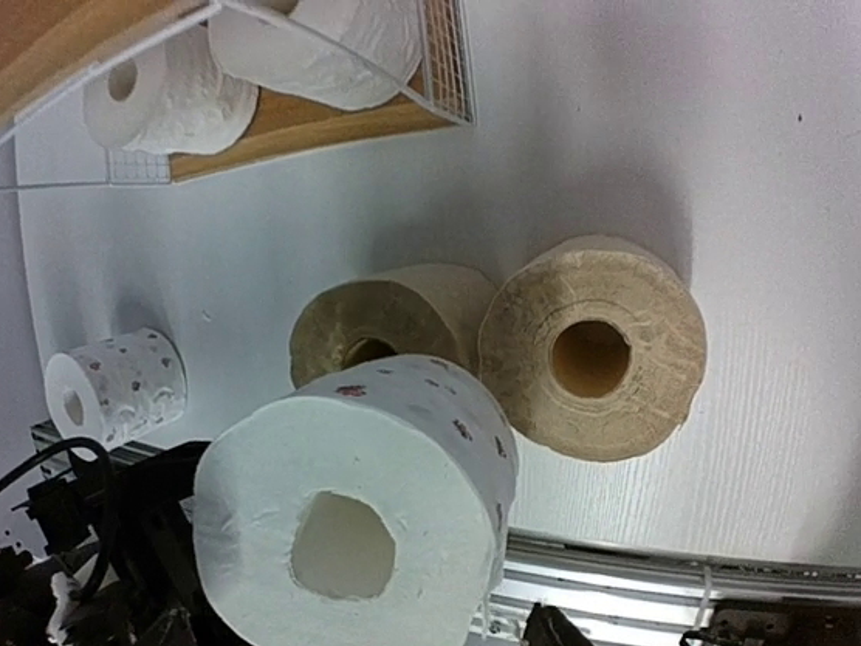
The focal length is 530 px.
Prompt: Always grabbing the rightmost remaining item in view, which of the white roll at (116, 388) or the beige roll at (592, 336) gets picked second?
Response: the white roll

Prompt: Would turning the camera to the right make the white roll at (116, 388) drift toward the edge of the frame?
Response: yes

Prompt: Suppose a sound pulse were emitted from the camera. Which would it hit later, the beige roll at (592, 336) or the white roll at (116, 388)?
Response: the white roll

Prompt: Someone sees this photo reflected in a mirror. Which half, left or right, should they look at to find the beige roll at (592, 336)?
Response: left

